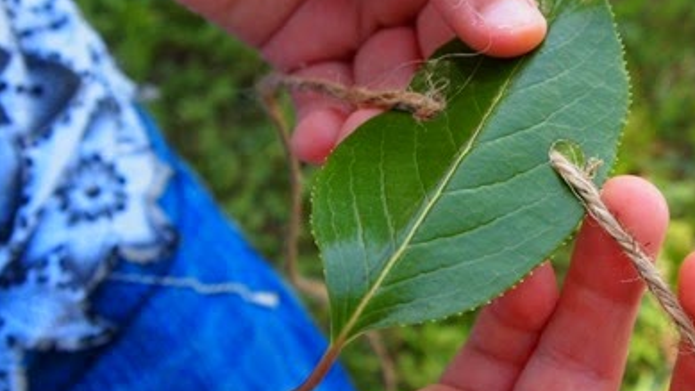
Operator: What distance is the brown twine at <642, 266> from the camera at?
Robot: approx. 26.5 centimetres
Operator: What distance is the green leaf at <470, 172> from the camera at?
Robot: approx. 27.3 centimetres
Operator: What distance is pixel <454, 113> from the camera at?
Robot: approx. 27.7 centimetres
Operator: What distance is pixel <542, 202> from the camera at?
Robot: approx. 26.9 centimetres
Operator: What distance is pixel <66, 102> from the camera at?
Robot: approx. 33.4 centimetres
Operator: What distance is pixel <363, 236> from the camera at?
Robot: approx. 27.4 centimetres
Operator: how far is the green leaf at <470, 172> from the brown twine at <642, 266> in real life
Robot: approx. 3.4 centimetres
